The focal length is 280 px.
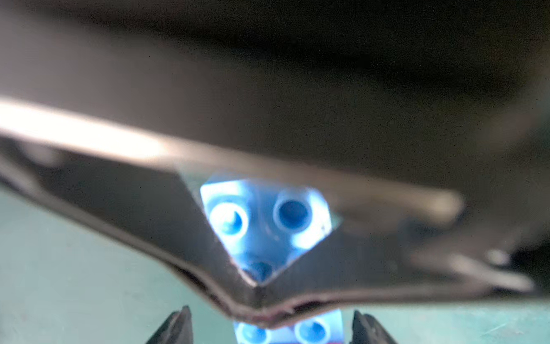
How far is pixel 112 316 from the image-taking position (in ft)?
0.638

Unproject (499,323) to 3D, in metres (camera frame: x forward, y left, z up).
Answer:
(0.162, -0.130, -0.082)

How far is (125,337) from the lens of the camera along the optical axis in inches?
7.90

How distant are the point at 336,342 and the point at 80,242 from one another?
16.5cm

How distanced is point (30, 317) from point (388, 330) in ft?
0.826

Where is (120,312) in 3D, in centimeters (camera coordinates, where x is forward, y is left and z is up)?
(19.2, 10.7, -9.1)

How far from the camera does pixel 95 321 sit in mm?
198

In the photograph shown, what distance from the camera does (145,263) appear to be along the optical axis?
0.174m

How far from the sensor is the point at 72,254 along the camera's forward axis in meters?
0.179

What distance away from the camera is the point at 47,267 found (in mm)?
185

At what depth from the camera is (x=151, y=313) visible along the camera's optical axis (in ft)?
0.620

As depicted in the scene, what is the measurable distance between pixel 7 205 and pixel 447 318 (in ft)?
0.896

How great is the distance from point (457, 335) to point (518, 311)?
3.5cm

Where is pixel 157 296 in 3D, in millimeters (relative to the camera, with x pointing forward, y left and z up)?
(183, 78, -77)

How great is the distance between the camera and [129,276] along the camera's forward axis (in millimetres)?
180

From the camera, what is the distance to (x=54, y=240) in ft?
0.578
